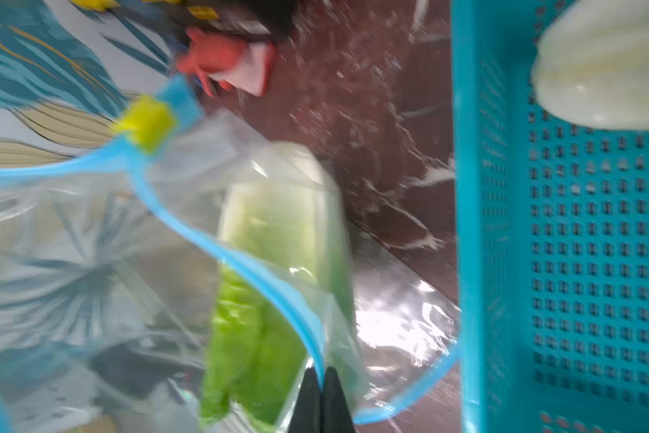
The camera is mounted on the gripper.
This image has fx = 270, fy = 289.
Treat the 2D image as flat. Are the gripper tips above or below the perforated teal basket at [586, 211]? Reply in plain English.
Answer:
In the 2D image, the gripper tips are below the perforated teal basket at [586, 211].
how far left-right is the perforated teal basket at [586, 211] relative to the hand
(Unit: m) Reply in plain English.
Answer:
To line the gripper up with the perforated teal basket at [586, 211], it needs to move 0.218 metres right.
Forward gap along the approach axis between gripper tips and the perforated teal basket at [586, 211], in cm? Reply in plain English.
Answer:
Along the tool axis, the perforated teal basket at [586, 211] sits beyond the tool tip by 14.4 centimetres.
